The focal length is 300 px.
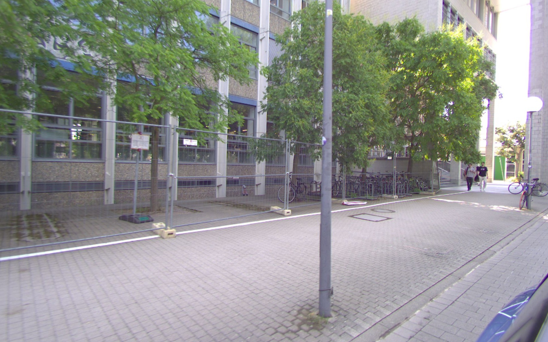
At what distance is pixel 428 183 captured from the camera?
55.4 ft

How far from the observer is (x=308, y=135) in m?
8.90

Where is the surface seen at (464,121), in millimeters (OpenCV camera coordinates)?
(7260, -1817, 11402)

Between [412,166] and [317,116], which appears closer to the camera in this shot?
[317,116]

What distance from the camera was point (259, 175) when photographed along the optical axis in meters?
7.23

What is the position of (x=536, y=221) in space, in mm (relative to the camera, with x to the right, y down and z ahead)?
(7314, 1362, 8416)

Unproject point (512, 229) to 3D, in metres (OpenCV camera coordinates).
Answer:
(5.68, 1.33, 7.21)

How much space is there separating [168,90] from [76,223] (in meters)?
3.42

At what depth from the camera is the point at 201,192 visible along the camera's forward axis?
50.4 feet

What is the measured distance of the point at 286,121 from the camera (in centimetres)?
880

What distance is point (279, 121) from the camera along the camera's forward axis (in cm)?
887

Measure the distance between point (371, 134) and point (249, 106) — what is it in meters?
8.85

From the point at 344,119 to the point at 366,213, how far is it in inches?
111

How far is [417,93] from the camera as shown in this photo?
14.9 meters

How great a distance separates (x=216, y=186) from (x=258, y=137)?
30.9 feet

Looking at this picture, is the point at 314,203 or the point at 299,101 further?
the point at 314,203

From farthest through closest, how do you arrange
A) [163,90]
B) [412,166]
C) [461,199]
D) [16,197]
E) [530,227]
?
1. [412,166]
2. [461,199]
3. [16,197]
4. [530,227]
5. [163,90]

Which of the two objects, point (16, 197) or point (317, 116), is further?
point (16, 197)

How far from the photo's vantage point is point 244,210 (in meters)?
8.66

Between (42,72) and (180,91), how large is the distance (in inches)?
90.8

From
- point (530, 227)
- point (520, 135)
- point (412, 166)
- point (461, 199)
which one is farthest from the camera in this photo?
point (520, 135)

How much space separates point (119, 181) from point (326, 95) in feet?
40.2

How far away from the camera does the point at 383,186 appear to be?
13866 millimetres
